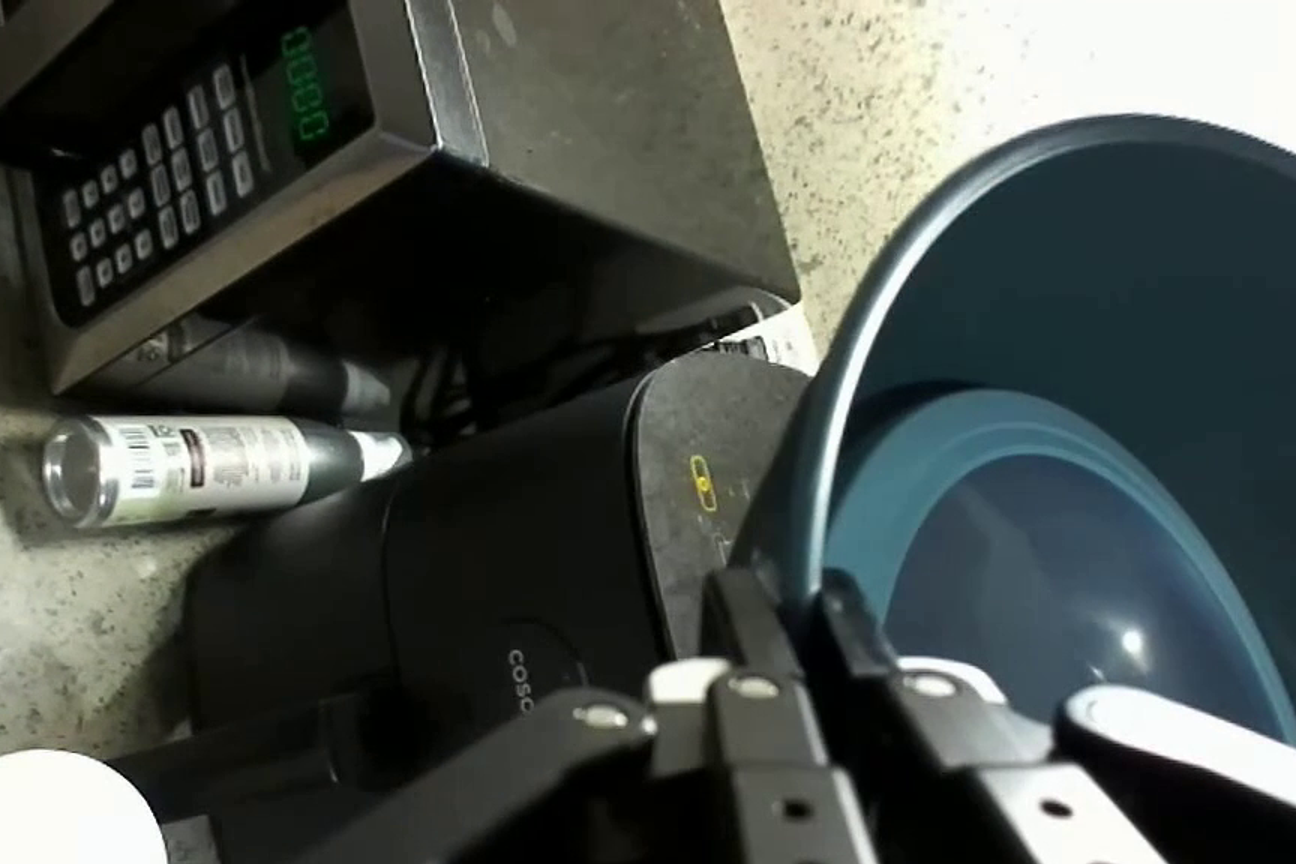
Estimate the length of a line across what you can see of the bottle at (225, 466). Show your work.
Actual span ≈ 4.9 cm
Opposite edges: (225, 417), (225, 513)
Span in the image = 513 − 417 = 96 px
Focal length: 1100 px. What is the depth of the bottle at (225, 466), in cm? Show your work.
Depth = focal length × actual span ÷ span in the image = 1100 × 4.9 ÷ 96 = 56.1 cm
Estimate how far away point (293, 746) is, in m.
0.437
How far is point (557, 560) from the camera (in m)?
0.430
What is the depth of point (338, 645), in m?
0.488
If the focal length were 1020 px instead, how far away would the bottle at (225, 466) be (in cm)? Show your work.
Depth = focal length × actual span ÷ span in the image = 1020 × 4.9 ÷ 96 = 52.1 cm
